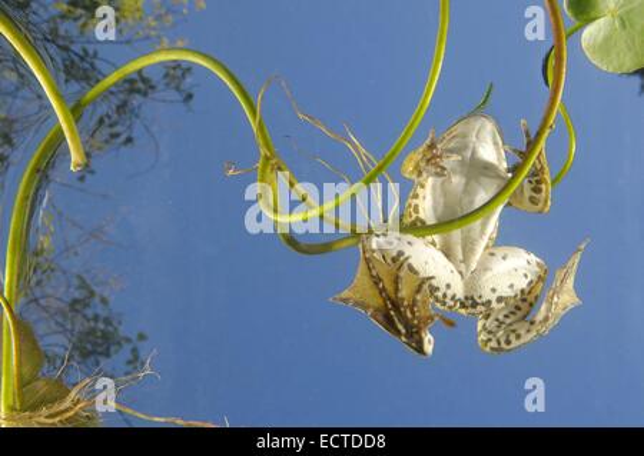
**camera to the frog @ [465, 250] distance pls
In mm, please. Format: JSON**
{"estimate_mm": 489}

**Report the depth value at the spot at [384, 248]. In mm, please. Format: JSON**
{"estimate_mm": 471}

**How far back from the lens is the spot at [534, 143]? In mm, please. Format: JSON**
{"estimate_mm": 466}

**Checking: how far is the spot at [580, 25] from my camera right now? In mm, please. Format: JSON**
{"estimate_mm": 502}

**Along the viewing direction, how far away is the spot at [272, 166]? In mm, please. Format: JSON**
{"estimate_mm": 488}

